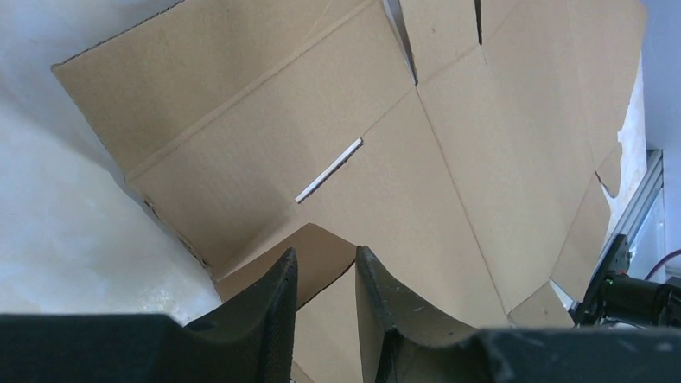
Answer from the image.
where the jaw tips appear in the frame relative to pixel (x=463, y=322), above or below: Above
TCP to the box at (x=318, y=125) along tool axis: 3.5 inches
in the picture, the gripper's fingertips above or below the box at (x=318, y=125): Below
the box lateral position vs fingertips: Left: 0.2 inches
